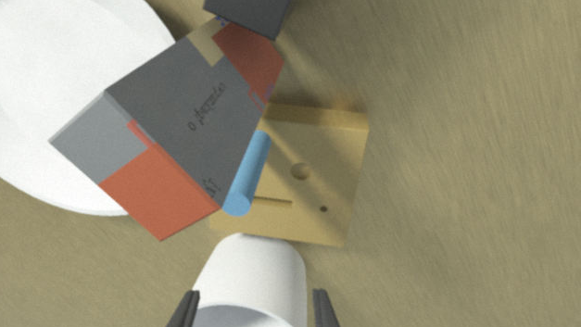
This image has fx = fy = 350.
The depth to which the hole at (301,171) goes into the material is 0.3 centimeters.
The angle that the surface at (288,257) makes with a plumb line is 7°.
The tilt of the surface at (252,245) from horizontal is 83°.
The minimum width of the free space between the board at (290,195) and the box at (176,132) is 0.9 centimeters.
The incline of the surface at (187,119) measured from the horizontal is 90°.
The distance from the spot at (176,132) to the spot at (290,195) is 12.1 centimeters.
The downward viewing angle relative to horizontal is 56°.
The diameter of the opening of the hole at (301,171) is 1.1 centimeters.
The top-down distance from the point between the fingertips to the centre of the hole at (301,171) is 1.0 centimeters.
